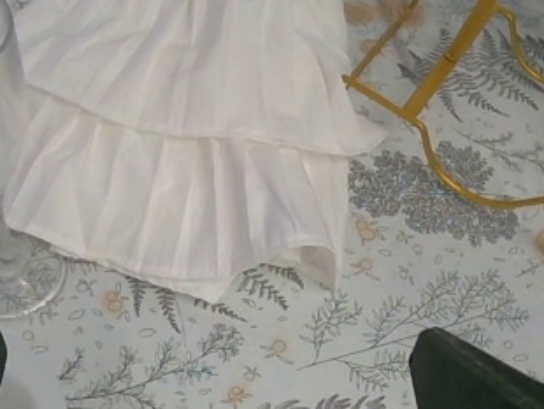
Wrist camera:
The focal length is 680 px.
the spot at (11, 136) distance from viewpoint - 28.5 cm
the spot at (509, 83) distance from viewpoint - 59.0 cm
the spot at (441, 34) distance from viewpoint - 60.3 cm
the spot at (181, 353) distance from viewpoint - 41.2 cm
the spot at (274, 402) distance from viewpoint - 40.8 cm
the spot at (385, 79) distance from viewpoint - 56.4 cm
